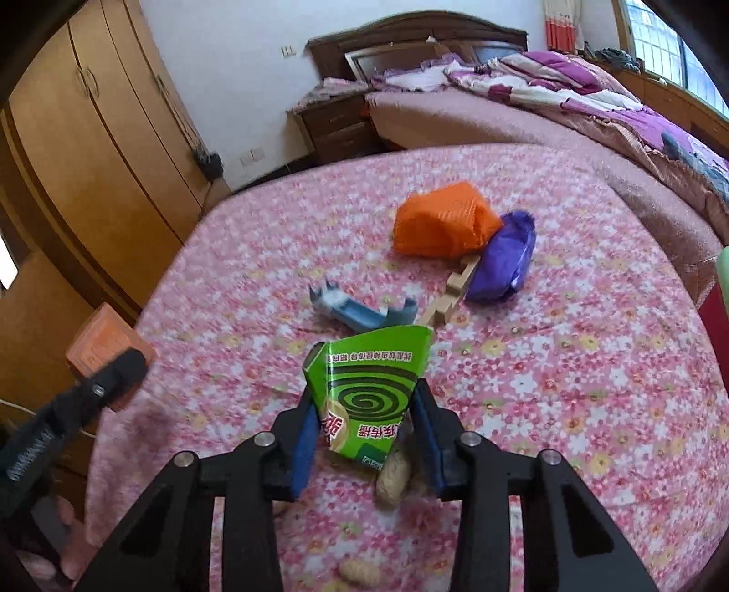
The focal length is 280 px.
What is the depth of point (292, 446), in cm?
8.0
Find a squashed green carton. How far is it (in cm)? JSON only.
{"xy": [372, 378], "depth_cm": 11.0}
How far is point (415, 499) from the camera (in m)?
0.106
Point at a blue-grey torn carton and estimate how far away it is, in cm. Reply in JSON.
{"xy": [360, 314], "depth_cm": 16.2}
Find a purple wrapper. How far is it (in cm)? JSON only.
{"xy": [501, 259], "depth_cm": 15.1}
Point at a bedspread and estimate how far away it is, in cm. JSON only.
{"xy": [592, 364], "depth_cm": 11.4}
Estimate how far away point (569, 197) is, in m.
0.199
